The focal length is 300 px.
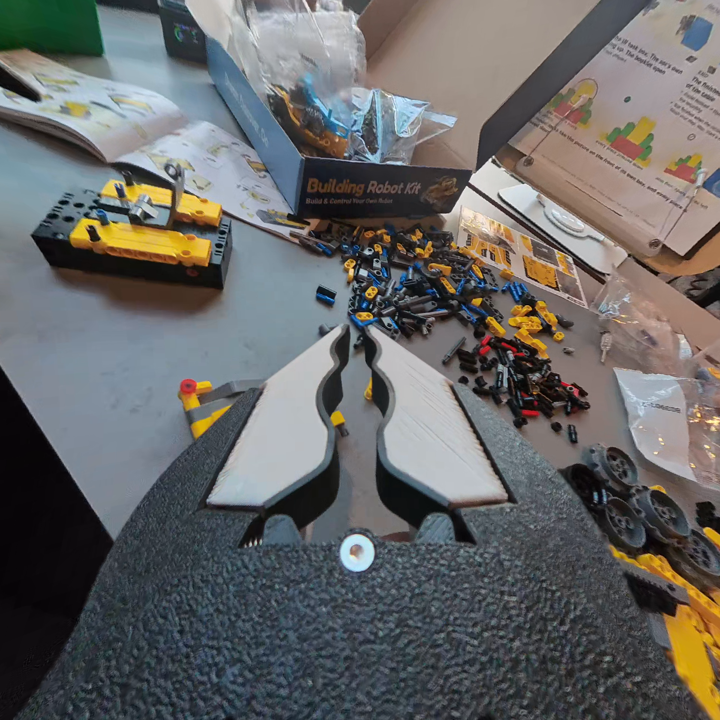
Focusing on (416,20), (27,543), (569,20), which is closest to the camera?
(27,543)

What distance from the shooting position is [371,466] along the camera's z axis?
18.9 centimetres

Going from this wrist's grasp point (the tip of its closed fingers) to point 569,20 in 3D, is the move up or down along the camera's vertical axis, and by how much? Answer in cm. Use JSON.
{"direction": "up", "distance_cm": 36.9}

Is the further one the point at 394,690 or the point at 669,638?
the point at 669,638

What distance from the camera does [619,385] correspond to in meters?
0.316

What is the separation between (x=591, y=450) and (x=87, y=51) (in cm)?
68.8

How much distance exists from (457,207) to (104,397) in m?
0.466

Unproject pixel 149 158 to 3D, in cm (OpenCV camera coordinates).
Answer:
(-19.1, -18.2, 27.4)

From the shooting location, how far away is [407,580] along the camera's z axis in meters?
0.048

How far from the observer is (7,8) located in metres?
0.301

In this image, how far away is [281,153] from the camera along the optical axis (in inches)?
11.70

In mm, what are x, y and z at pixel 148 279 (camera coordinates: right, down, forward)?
(-151, -57, 216)

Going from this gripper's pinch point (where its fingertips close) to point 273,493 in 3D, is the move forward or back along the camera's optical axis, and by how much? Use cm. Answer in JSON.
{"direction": "back", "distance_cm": 8.8}

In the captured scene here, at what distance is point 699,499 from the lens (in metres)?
0.259

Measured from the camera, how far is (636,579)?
0.593 feet

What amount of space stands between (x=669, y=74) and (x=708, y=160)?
0.111 metres

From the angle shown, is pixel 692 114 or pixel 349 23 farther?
pixel 349 23

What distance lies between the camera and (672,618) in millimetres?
176

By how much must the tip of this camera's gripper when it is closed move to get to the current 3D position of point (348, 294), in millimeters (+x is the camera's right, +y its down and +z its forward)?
(-10, -45, 119)

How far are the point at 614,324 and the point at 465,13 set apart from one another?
18.31 inches

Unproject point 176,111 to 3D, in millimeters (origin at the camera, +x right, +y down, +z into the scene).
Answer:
(-201, -272, 331)

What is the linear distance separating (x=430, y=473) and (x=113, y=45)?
25.59 inches

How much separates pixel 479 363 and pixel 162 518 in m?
0.259

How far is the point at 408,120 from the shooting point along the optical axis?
1.268 ft

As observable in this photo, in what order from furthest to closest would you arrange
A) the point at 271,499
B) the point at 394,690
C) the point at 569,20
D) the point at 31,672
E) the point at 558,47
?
the point at 569,20, the point at 558,47, the point at 31,672, the point at 271,499, the point at 394,690

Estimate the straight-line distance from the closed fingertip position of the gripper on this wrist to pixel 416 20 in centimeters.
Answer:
58.9

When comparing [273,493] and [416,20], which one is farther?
[416,20]
